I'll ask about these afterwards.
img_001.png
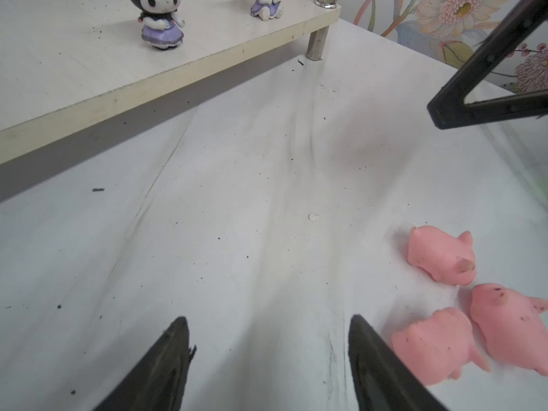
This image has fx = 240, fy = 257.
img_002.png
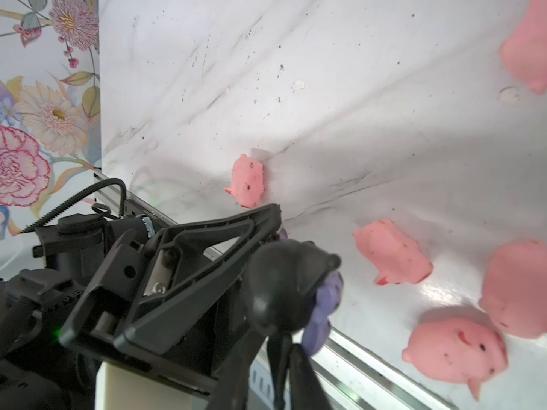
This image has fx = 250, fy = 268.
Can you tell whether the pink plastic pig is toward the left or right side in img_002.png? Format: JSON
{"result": "right"}
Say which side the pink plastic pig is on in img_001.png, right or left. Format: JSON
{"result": "right"}
